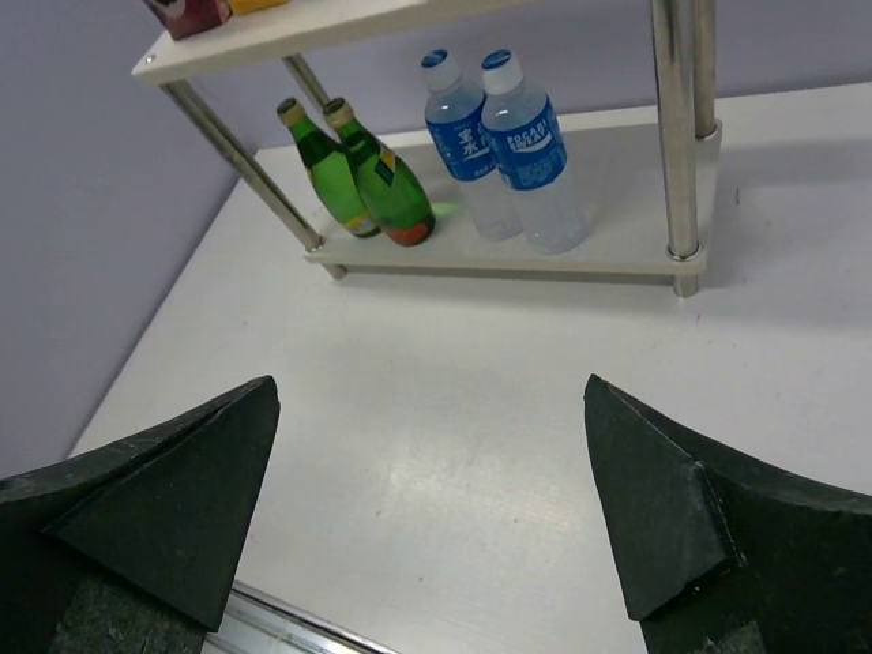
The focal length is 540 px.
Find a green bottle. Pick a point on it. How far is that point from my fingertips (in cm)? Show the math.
Where the fingertips would meet: pixel (428, 391), depth ≈ 14.9 cm
Green bottle: pixel (395, 198), depth ≈ 58.7 cm
Ahead = object depth - fingertip depth = 58.7 - 14.9 = 43.8 cm
Right of the fingertips ≈ -5.1 cm
Down from the fingertips ≈ -15.6 cm
Straight-line distance = √(ahead² + right² + down²) = √(43.8² + (-5.1)² + (-15.6)²) = 46.8 cm
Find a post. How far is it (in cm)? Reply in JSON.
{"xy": [185, 98], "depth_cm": 53.4}
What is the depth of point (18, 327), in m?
0.74
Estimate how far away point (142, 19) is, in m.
0.85
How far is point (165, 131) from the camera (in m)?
0.91
